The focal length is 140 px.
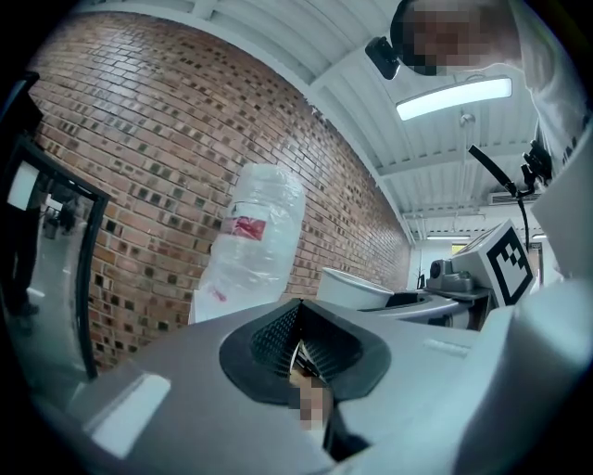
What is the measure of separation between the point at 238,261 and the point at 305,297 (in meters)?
0.73

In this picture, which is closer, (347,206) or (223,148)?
(223,148)

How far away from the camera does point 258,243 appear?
337mm

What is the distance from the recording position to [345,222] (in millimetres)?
1236

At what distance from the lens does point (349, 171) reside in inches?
52.27

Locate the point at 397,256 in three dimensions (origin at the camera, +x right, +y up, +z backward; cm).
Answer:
(215.8, -47.7, -265.2)

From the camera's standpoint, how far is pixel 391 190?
2459 mm

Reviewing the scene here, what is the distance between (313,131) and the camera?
3.277 ft

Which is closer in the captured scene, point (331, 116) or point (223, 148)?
point (223, 148)

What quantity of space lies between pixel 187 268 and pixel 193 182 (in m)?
0.38

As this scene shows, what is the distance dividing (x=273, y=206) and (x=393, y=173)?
2317mm

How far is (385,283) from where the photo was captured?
210.2cm

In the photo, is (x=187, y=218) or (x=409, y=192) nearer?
(x=187, y=218)

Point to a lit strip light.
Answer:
(455, 96)

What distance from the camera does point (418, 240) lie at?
12.218ft

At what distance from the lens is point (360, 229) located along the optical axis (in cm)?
143.6

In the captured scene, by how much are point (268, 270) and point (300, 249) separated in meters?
0.56

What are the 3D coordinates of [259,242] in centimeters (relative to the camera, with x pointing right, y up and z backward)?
(-9.6, -2.0, -33.9)
